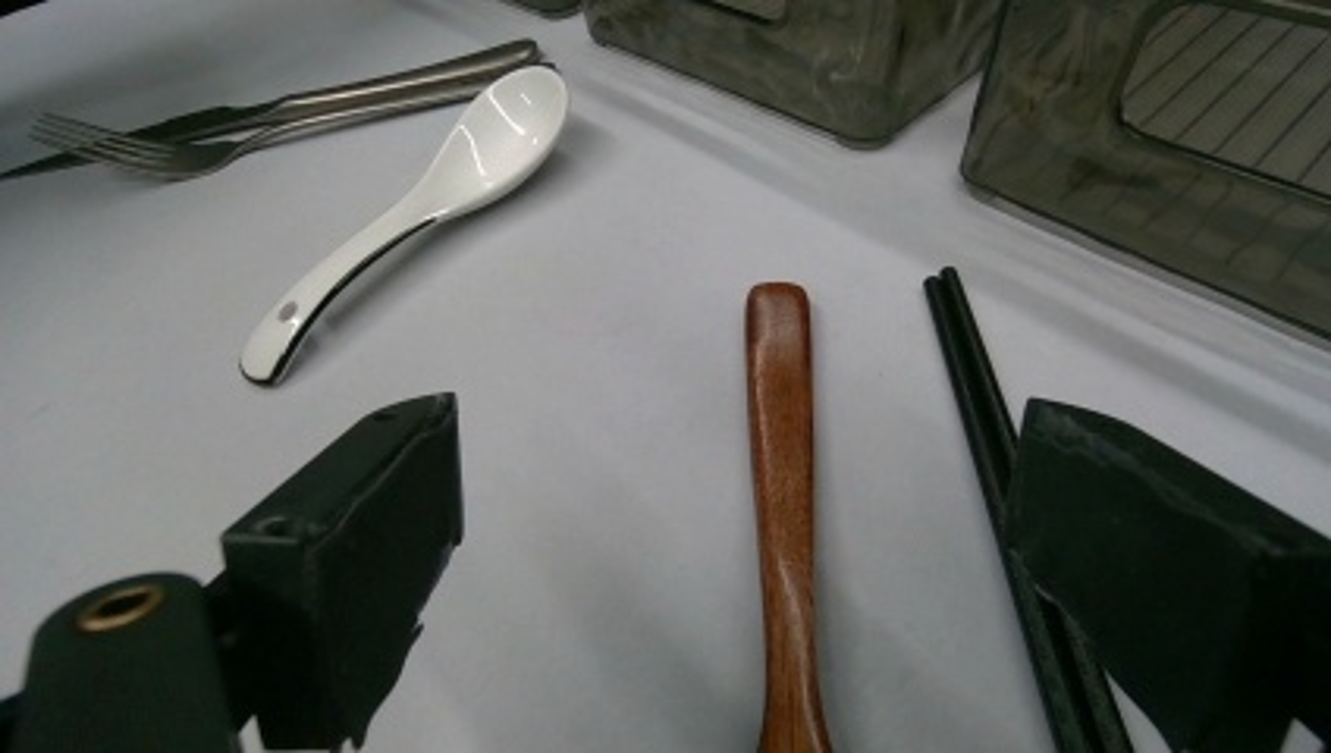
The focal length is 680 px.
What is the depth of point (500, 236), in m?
0.21
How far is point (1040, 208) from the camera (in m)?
0.18
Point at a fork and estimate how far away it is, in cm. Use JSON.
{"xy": [167, 161], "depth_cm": 26.5}
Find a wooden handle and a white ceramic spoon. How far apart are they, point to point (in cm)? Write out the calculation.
Wooden handle: pixel (780, 349), depth ≈ 16.0 cm
White ceramic spoon: pixel (510, 123), depth ≈ 22.3 cm
Difference across the image ≈ 10.9 cm
Depth difference = 22.3 - 16.0 = 6.3 cm
Straight-line distance = sqrt(difference across the image^2 + depth difference^2) = sqrt(10.9^2 + 6.3^2) = 12.6 cm
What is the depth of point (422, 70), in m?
0.28
